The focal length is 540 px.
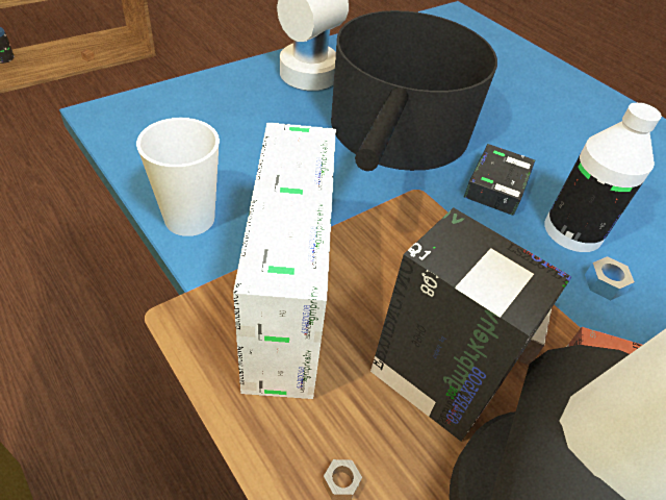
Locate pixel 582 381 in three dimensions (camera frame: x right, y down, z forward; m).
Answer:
(0.157, 0.083, 0.343)

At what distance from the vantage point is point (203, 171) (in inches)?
20.39

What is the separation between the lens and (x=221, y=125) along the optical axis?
719 millimetres

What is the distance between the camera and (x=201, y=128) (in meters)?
0.549

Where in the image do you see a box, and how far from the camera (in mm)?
(285, 264), 381 mm

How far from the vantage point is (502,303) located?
0.351m

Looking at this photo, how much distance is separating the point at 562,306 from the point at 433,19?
422 millimetres

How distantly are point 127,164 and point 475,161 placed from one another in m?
0.438

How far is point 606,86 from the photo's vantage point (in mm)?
880

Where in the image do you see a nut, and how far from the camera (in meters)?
(346, 469), 0.423 meters

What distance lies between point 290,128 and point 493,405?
1.001 feet

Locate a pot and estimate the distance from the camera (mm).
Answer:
(411, 64), 788 mm

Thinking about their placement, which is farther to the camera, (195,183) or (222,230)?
(222,230)

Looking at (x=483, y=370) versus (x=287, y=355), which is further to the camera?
(x=287, y=355)

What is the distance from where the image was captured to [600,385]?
303mm

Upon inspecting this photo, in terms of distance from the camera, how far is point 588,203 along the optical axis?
57.4 cm

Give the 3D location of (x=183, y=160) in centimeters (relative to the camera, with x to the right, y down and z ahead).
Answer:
(-15.9, -9.5, 57.7)

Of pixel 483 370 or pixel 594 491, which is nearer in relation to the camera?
pixel 594 491

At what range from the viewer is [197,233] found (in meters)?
0.583

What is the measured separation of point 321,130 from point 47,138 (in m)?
1.746
